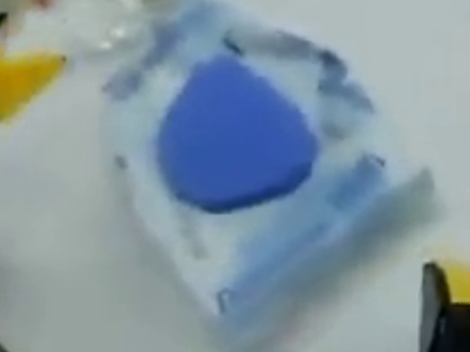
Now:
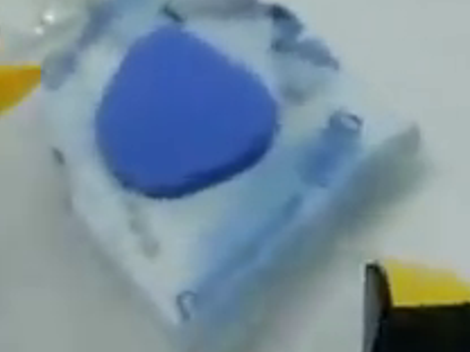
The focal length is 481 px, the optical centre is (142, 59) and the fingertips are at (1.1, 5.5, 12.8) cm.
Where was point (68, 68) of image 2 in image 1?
[134, 85]
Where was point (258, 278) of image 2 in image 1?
[286, 285]
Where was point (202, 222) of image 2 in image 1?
[243, 233]
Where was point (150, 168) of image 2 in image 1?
[202, 182]
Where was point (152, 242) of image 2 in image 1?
[200, 247]
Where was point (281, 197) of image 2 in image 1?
[312, 220]
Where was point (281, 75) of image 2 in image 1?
[323, 113]
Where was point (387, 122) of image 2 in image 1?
[403, 166]
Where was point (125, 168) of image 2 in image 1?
[180, 180]
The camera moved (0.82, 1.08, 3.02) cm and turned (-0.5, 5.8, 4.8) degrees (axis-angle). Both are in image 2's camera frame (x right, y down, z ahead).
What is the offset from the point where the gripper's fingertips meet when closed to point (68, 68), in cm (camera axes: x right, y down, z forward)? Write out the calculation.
In image 1: (134, 85)
Lens distortion: small
Without the rotation = (134, 85) rotated by (0.5, -5.8, -4.8) degrees = (87, 84)
Disparity in x = 87 - 68 = 19 px
Pixels from centre = 87 - 142 = -55 px
Depth = (focal length * move right - pixels from centre * move ahead) / disparity = (481 * 0.82 - (-55) * 3.02) / 19 = (394.42 - (-166.1)) / 19 = 560.52 / 19 = 29.5 cm
Right of the camera = (x - centre x) * depth / focal length = (68 - 142) * 29.5 / 481 = -4.5 cm
Down from the camera = (y - centre y) * depth / focal length = (68 - 59) * 29.5 / 481 = 0.6 cm
Offset = (right, down, depth) - fingertips = (-4.5, 0.6, 29.5) - (1.1, 5.5, 12.8) = (-5.6, -4.9, 16.7) cm
Between the fingers? no
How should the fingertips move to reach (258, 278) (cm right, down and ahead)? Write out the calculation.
In image 1: (286, 285)
Lens distortion: too large to triangulate
Depth by eye ~ 13.6 cm
Right of the camera ~ 3.6 cm
Down from the camera ~ 6.9 cm
Offset = (right, down, depth) - fingertips = (3.6, 6.9, 13.6) - (1.1, 5.5, 12.8) = (2.5, 1.4, 0.8) cm
Between the fingers? maybe
